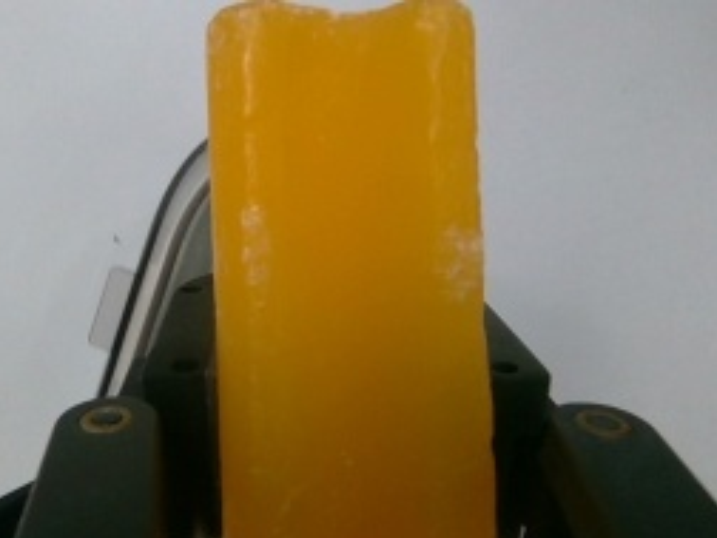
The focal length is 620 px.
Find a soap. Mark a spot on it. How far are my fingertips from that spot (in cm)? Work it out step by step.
Where the fingertips would meet: at (306, 315), depth ≈ 10.8 cm
Soap: at (351, 354), depth ≈ 7.5 cm
Forward = object depth − fingertip depth = 7.5 − 10.8 = -3.3 cm
Right of the fingertips ≈ 0.4 cm
Down from the fingertips ≈ 0.6 cm
Distance = √(forward² + right² + down²) = √((-3.3)² + 0.4² + 0.6²) = 3.4 cm
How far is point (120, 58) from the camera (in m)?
0.229
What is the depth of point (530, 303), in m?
0.208
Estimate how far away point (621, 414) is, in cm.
7.8
